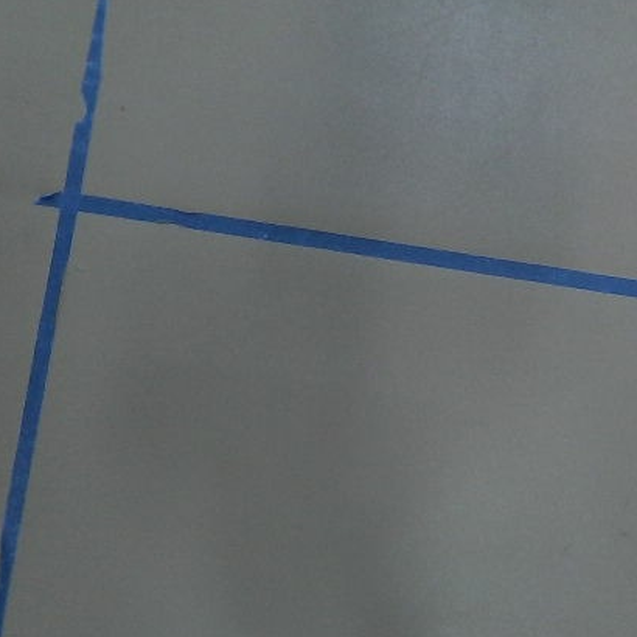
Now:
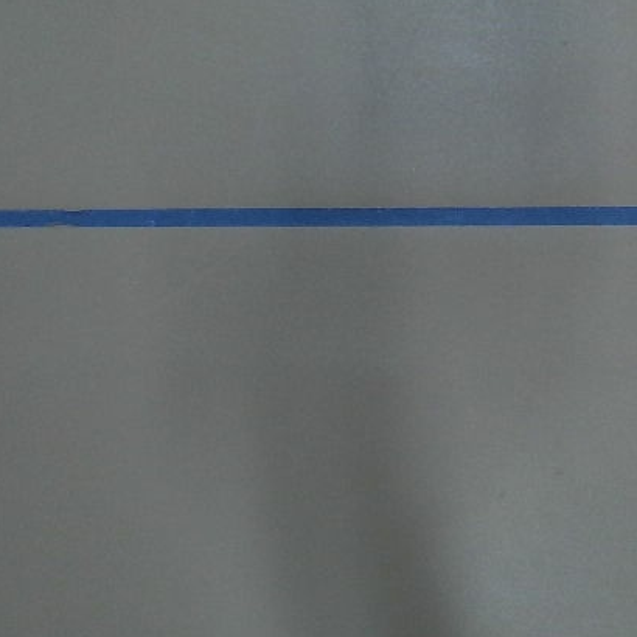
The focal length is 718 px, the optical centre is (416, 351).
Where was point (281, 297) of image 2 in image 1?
[380, 328]
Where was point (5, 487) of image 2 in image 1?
[71, 474]
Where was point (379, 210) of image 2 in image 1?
[487, 259]
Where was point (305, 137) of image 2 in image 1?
[426, 179]
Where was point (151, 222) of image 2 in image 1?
[262, 236]
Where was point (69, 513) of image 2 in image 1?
[133, 510]
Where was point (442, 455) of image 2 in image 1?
[513, 503]
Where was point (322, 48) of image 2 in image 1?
[455, 98]
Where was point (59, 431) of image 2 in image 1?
[137, 426]
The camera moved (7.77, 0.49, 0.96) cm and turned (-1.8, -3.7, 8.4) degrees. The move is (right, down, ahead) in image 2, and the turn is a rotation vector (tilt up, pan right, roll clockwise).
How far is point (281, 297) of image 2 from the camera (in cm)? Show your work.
In image 1: (380, 328)
Lens distortion: small
With the camera's turn undone = (380, 328) rotated by (1.8, 3.7, -8.4) degrees = (422, 308)
Shift in x = 422 - 281 = 141 px
Pixels from centre = 422 - 416 = 6 px
Depth = (focal length * move right - pixels from centre * move ahead) / shift = (718 * 7.77 - 6 * 0.96) / 141 = (5578.86 - 5.76) / 141 = 5573.1 / 141 = 39.5 cm
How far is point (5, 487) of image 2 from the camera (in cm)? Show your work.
In image 1: (71, 474)
Lens distortion: small
With the camera's turn undone = (71, 474) rotated by (1.8, 3.7, -8.4) degrees = (147, 492)
Shift in x = 147 - 5 = 142 px
Pixels from centre = 147 - 416 = -269 px
Depth = (focal length * move right - pixels from centre * move ahead) / shift = (718 * 7.77 - (-269) * 0.96) / 142 = (5578.86 - (-258.24)) / 142 = 5837.1 / 142 = 41.1 cm
